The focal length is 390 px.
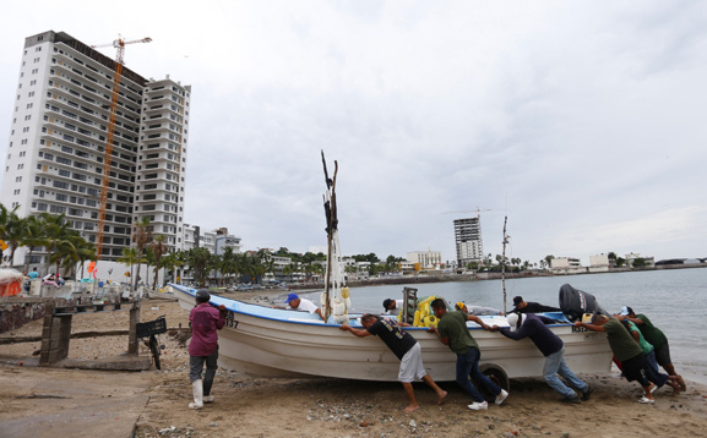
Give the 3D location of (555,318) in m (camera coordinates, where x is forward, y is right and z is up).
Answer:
(9.51, 4.92, -2.43)

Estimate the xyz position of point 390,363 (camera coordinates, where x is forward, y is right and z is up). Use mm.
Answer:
(7353, 692, -2737)

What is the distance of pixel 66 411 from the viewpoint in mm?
5588

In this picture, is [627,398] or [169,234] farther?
[169,234]

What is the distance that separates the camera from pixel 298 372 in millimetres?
7585

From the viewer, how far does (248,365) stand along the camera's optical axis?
7.78m

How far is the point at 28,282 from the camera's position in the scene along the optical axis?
19.0m

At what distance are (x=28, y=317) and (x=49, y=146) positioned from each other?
61.8 metres

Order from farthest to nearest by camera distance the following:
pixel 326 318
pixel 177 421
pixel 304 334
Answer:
pixel 326 318, pixel 304 334, pixel 177 421

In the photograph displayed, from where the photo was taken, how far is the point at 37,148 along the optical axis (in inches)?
2567

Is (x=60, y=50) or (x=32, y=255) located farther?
(x=60, y=50)

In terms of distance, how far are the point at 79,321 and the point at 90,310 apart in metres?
15.6

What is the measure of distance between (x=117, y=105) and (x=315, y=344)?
89.4 m

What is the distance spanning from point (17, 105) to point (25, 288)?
6967cm

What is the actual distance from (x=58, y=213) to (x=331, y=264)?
249 ft

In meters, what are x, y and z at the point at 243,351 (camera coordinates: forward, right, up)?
(7.65, -2.17, -2.61)

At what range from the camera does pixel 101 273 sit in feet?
197

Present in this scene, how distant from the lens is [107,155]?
7547cm

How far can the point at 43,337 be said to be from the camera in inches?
375

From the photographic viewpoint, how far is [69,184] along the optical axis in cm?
6927

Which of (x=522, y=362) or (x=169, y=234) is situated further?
(x=169, y=234)

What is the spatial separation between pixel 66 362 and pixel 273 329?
6168mm

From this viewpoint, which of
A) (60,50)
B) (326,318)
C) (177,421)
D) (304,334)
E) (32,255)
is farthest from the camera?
(60,50)
